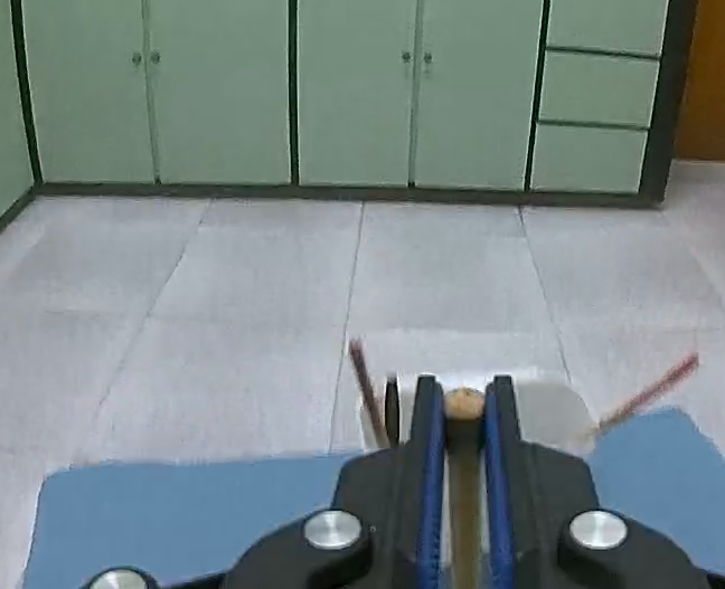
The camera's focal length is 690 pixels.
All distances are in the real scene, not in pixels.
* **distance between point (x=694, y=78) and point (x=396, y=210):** 1.38 metres
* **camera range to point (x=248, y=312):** 1.67 metres
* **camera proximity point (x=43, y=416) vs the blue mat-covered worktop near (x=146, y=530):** The blue mat-covered worktop near (x=146, y=530)
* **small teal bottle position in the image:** No small teal bottle in view
